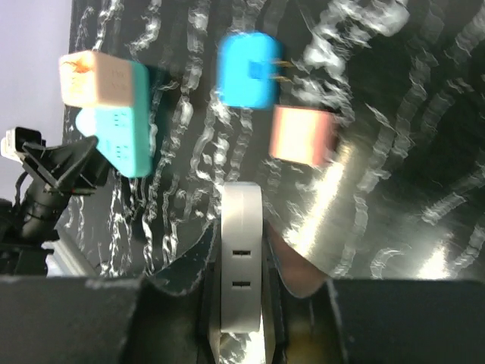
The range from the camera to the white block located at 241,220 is 11.9 cm.
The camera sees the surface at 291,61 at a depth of 26.1 cm.
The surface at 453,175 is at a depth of 19.6 cm.
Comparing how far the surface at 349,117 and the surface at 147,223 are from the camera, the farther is the surface at 147,223.
